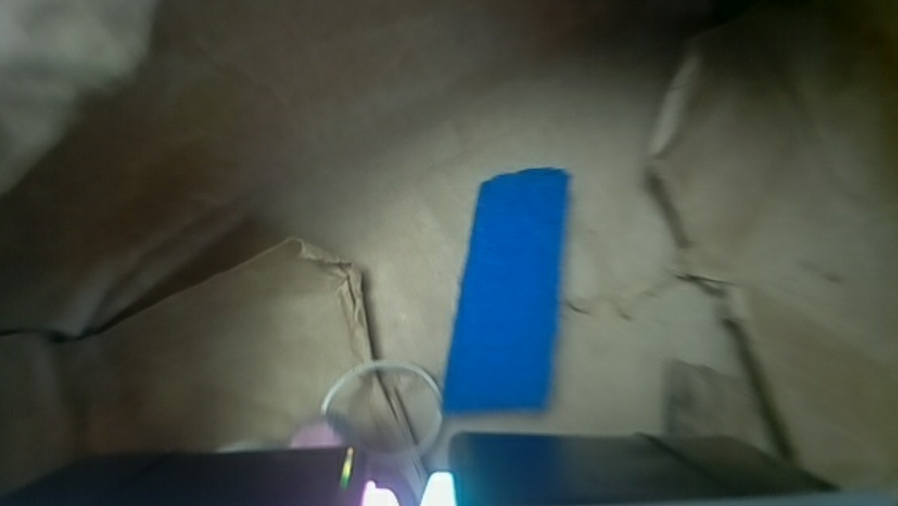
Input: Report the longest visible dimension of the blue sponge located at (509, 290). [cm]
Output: 7.5 centimetres
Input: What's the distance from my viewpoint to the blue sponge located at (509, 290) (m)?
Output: 0.159 metres
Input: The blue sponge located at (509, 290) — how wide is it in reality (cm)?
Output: 2.9 centimetres
